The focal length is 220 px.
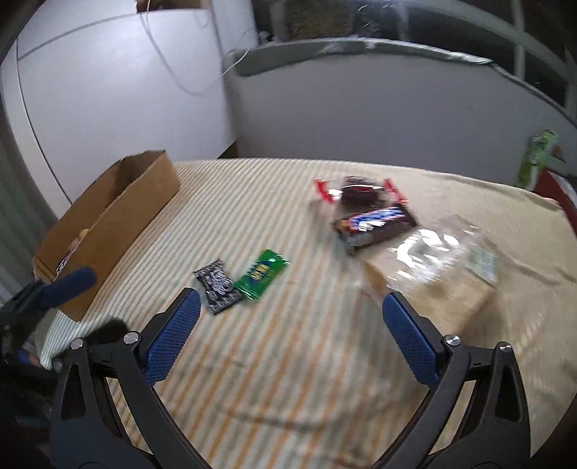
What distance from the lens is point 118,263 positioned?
0.673 feet

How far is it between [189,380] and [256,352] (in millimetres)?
55

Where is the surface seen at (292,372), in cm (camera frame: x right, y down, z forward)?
(0.2, 9.0, 11.8)

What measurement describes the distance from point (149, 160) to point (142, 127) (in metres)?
0.177

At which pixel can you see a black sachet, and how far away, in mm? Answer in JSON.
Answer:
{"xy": [217, 284], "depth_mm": 168}

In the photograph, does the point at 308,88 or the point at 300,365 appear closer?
the point at 300,365

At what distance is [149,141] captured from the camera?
0.399m

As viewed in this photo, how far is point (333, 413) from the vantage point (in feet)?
0.311

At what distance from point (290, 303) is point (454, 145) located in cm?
72.0

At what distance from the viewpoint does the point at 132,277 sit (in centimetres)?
18.9

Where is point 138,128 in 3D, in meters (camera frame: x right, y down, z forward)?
(-0.324, -0.214, 0.361)

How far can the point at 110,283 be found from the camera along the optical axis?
18.6cm

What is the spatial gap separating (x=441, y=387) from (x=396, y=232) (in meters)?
0.145

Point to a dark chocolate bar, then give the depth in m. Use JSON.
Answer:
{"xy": [375, 224], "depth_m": 0.174}

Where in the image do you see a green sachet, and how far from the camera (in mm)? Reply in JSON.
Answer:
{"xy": [261, 274], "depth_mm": 172}

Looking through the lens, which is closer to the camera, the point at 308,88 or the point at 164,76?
the point at 164,76

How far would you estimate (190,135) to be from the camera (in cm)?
52.5

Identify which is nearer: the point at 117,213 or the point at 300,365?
the point at 300,365

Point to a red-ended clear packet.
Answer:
(356, 189)

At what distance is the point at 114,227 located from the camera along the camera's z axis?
19.6 centimetres

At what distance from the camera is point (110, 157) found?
0.311m

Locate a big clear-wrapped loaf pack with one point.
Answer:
(432, 267)
